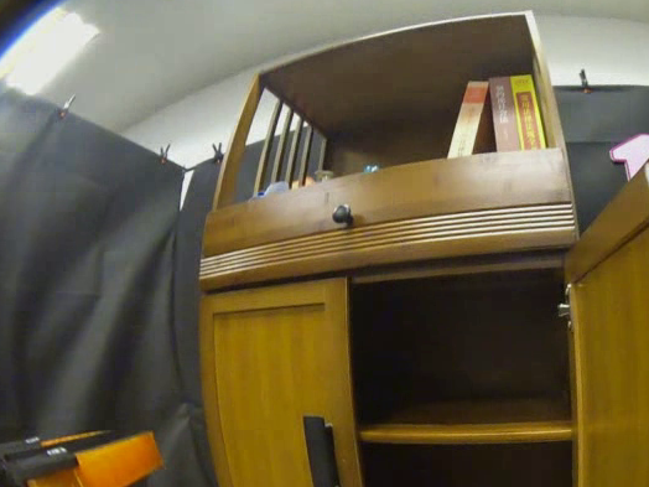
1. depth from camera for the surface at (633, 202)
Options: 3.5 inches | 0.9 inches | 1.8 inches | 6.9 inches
6.9 inches
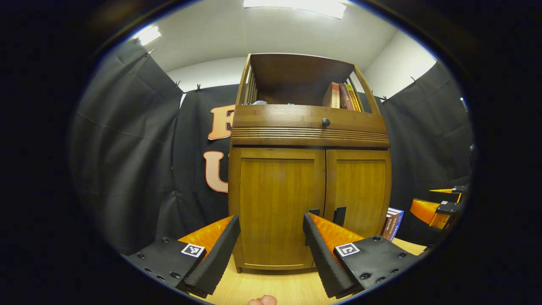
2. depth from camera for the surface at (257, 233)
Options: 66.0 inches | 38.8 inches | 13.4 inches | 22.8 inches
13.4 inches
